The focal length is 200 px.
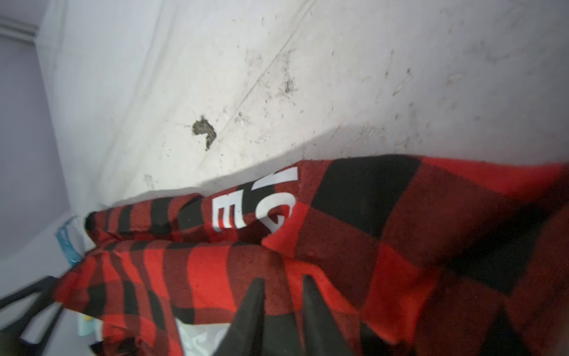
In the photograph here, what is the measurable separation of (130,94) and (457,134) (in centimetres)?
30.8

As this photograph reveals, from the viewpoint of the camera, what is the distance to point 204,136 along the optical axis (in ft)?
0.583

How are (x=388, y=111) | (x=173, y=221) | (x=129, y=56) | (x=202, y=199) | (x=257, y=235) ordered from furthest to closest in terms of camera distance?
(x=129, y=56) > (x=173, y=221) > (x=202, y=199) > (x=257, y=235) > (x=388, y=111)

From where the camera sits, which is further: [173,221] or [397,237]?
[173,221]

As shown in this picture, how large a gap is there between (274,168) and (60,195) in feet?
2.018

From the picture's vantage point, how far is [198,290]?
0.135 meters

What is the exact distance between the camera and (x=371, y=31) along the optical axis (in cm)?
10.1

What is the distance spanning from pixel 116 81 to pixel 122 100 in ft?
0.082

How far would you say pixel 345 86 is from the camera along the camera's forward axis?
4.35 inches

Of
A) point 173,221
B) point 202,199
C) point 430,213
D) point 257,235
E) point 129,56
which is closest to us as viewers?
point 430,213

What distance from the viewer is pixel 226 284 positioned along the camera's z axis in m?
0.120

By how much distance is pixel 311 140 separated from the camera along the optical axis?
0.409ft

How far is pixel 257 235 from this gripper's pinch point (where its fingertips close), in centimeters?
4.3

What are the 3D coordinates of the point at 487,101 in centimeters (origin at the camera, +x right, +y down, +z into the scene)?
(8.5, -2.8, 8.2)

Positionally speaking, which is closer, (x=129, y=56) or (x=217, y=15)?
(x=217, y=15)

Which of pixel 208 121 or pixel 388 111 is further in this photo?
pixel 208 121

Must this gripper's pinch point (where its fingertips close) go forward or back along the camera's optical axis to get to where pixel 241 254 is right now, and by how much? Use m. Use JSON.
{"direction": "forward", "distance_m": 0.023}

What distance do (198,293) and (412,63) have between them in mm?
177

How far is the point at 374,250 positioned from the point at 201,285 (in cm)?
11.1

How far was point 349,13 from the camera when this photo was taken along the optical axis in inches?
4.12

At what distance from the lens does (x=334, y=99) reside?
0.114 metres

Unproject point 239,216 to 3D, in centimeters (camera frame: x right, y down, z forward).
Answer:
(-2.8, 2.7, 13.4)

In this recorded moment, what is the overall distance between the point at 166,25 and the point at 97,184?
297 millimetres

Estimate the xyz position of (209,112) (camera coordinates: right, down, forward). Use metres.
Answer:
(-0.062, -0.048, 0.170)

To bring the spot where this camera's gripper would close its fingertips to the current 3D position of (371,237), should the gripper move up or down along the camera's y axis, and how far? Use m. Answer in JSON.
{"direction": "up", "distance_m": 0.024}

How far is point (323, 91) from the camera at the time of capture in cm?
11.7

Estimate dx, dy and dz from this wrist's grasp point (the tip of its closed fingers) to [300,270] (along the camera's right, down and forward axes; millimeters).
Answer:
(11, -4, 8)
